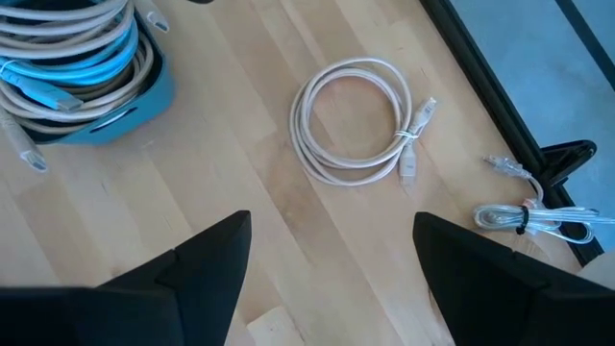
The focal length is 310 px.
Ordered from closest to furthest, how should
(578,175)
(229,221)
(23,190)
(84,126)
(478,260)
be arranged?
(478,260)
(229,221)
(84,126)
(23,190)
(578,175)

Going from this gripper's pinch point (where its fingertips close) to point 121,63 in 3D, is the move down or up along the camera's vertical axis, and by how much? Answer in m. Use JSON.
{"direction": "up", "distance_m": 0.110}

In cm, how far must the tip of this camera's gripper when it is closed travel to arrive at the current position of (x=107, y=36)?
25.0

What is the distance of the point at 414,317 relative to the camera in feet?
1.184

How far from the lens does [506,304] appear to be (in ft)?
0.213

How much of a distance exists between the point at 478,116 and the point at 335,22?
0.214 meters

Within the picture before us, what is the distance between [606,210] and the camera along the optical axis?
1320 millimetres

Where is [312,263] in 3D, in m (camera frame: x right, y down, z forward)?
(0.008, 0.105, 0.354)

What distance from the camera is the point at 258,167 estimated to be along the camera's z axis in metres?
0.359

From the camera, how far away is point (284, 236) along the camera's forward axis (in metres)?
0.354

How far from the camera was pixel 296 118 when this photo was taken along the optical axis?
36.2 centimetres

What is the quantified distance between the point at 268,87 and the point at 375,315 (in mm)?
291

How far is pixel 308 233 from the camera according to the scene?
357 millimetres

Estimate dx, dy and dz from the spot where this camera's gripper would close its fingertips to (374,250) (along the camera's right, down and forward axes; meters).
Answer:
(0.069, 0.074, 0.254)

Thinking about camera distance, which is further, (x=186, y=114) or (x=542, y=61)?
(x=542, y=61)

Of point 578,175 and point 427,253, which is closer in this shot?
point 427,253

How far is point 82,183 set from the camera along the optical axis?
1.109 ft

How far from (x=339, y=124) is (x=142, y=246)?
0.853 ft

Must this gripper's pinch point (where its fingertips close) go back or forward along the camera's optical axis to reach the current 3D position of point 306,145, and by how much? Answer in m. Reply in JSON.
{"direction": "forward", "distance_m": 0.250}

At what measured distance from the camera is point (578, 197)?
1.311 m

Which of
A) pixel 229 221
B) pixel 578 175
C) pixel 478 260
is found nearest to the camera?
pixel 478 260

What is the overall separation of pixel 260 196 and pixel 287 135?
78 mm

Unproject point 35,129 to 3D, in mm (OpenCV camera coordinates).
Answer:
(-231, -35, 265)

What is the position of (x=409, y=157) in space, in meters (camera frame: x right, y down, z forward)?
(0.123, -0.016, 0.368)

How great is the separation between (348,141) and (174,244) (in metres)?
0.228

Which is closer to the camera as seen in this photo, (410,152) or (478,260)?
(478,260)

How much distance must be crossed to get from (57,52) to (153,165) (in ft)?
0.467
